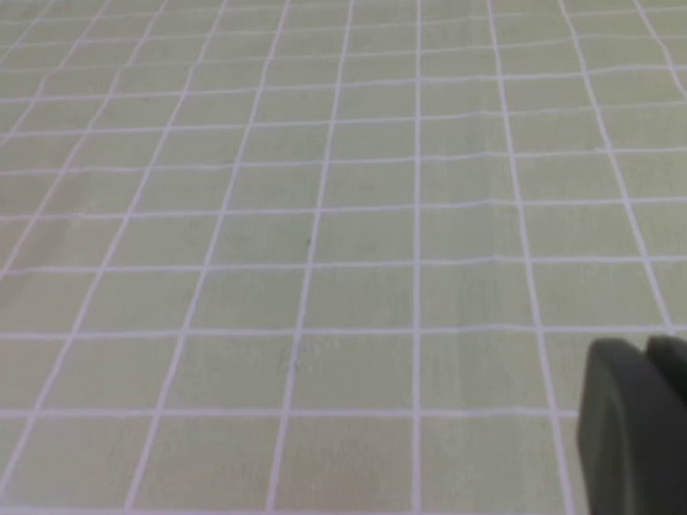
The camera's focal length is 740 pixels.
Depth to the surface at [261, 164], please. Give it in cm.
about 40.6 centimeters

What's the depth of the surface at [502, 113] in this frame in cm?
about 41.8 centimeters

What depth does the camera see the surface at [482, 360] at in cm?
about 28.7 centimeters

